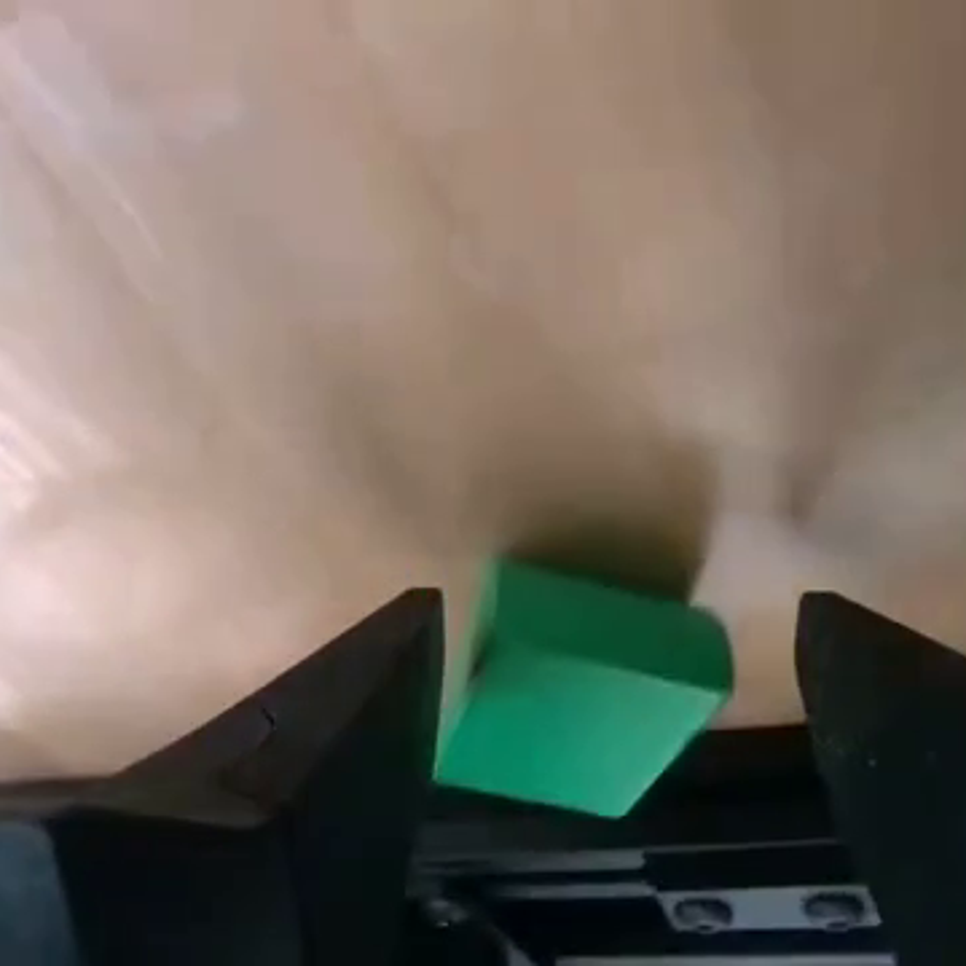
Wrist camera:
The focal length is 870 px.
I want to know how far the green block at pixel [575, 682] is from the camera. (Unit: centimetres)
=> 10.7 cm.
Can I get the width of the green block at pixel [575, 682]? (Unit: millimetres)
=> 30 mm.
